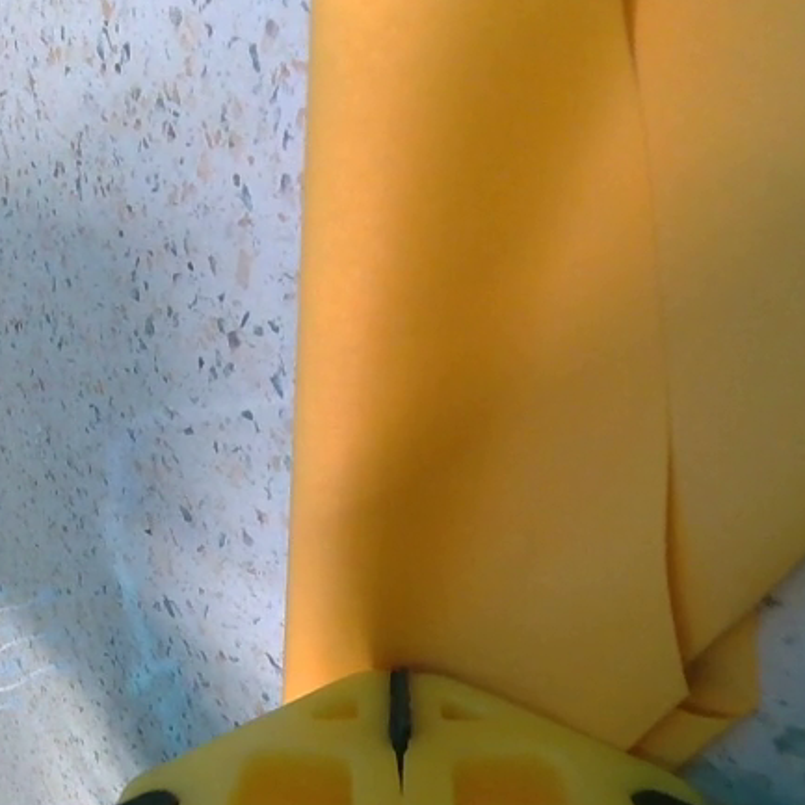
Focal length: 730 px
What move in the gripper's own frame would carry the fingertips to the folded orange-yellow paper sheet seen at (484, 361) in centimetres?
0.8 cm to the right, 4.7 cm up, 0.1 cm forward
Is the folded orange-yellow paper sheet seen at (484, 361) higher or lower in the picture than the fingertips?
higher
